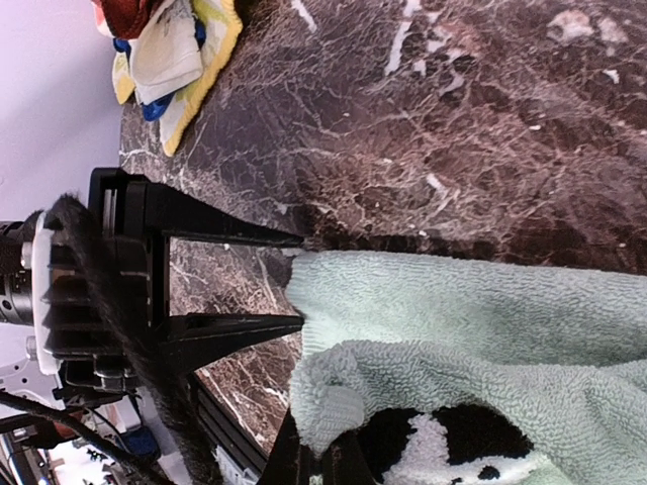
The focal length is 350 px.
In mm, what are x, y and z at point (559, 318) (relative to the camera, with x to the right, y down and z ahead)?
(79, 24, 90)

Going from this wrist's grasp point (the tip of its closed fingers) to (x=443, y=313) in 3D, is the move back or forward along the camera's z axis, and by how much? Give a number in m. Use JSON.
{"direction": "forward", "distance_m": 0.030}

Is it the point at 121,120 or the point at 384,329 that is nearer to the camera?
the point at 384,329

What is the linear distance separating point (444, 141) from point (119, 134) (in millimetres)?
492

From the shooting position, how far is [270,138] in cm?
19.6

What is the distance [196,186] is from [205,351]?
0.162 m

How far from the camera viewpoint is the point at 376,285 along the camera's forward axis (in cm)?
13.9

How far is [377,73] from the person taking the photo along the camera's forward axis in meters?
0.140

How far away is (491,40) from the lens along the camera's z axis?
0.334ft

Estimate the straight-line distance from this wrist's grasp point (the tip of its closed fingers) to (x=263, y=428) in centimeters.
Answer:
20.3

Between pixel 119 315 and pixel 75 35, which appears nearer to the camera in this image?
pixel 119 315

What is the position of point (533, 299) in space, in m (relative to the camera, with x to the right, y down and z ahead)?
(0.071, 0.018, 0.096)

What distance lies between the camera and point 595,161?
0.282 feet

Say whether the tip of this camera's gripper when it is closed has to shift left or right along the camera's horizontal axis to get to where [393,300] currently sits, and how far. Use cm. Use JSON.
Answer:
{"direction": "right", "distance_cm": 3.2}

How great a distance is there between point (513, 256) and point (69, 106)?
54.1 centimetres

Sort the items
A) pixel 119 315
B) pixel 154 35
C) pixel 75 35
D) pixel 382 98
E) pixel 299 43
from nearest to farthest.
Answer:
pixel 119 315 → pixel 382 98 → pixel 299 43 → pixel 154 35 → pixel 75 35

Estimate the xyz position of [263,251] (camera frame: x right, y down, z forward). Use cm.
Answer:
(-3.2, 0.5, 21.7)

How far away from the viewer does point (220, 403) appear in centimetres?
31.2

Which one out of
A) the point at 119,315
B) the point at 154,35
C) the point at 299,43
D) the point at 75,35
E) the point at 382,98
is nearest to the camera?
the point at 119,315

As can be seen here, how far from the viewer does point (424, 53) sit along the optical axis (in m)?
0.122

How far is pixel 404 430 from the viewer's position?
85 millimetres

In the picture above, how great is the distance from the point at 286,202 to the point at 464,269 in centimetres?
11.0

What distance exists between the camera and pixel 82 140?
417 mm

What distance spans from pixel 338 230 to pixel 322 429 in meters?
0.112

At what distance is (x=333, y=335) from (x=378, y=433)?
3.27 inches

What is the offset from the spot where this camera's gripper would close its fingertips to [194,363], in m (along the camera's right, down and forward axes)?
(-0.054, 0.002, 0.050)

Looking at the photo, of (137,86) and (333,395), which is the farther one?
(137,86)
